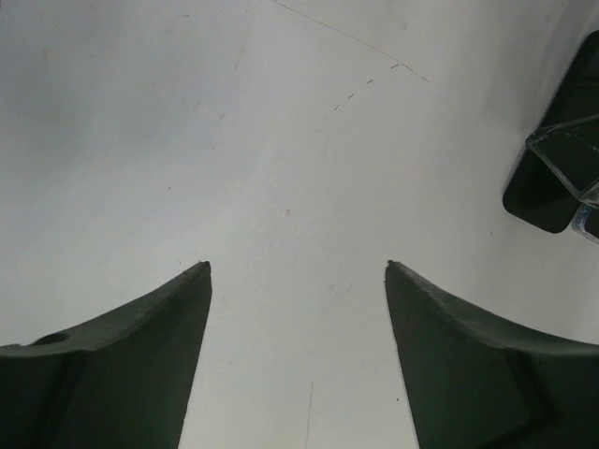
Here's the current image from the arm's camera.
Compute the depth of the surface at (333, 261) in camera coordinates.
(A) 6.9 inches (B) 10.1 inches
(B) 10.1 inches

which of the surface at (535, 112) and the surface at (44, 325) does the camera see from farther away
(A) the surface at (44, 325) (B) the surface at (535, 112)
(B) the surface at (535, 112)

Can you tell how far the surface at (184, 174) is from the camera?
(A) 14.0 inches (B) 8.2 inches
(B) 8.2 inches

Work out which of the surface at (291, 370) and the surface at (569, 282) is closer to the camera.
(A) the surface at (291, 370) (B) the surface at (569, 282)
(A) the surface at (291, 370)

Estimate how far from the lens the surface at (518, 35) is.
(A) 10.0 inches (B) 21.8 inches (C) 2.1 inches (D) 4.6 inches
(A) 10.0 inches

Between the surface at (333, 261) and the surface at (518, 35), how far is it?
(A) 13.3 inches (B) 8.1 inches
(B) 8.1 inches

If I drew a straight line from the surface at (291, 370) to the surface at (184, 174), how long would it be?
(A) 6.4 inches (B) 11.1 inches
(A) 6.4 inches

